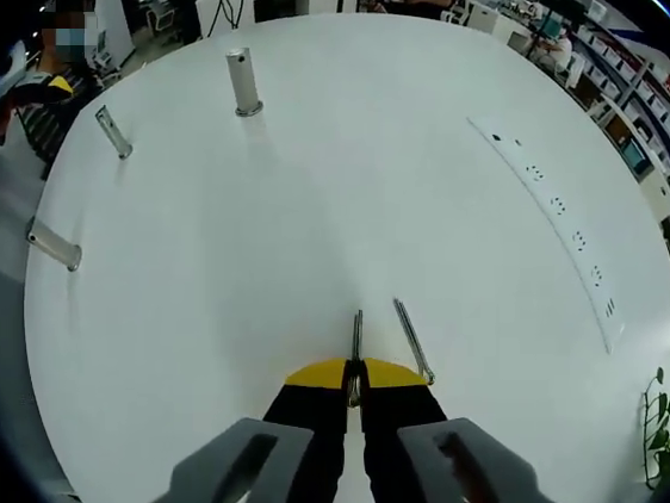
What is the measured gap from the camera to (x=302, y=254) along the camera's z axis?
0.480 feet

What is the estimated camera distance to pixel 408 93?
0.735 ft

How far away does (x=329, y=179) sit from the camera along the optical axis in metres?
0.169

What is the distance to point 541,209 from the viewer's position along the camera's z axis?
0.570ft

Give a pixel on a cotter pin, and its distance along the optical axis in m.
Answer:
(355, 336), 0.128 m

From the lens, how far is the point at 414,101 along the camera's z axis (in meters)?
0.218

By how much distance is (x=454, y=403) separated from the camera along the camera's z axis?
11.4cm

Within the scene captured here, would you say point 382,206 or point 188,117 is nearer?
point 382,206

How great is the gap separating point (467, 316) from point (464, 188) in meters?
0.098

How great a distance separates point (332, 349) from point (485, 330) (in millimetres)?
95

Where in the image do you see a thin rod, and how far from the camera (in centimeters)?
(413, 341), 12.9 centimeters

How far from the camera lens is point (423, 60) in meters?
0.274

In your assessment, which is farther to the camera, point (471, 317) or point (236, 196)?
point (236, 196)

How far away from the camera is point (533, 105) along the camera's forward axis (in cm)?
26.8

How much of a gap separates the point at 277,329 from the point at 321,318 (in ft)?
0.081

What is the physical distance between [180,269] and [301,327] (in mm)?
85

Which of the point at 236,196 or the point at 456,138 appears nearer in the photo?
the point at 236,196

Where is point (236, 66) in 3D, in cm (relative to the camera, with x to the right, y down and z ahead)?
(-8.1, -14.9, 15.2)

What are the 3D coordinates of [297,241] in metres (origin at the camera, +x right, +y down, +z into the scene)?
(-0.022, -0.006, 0.150)
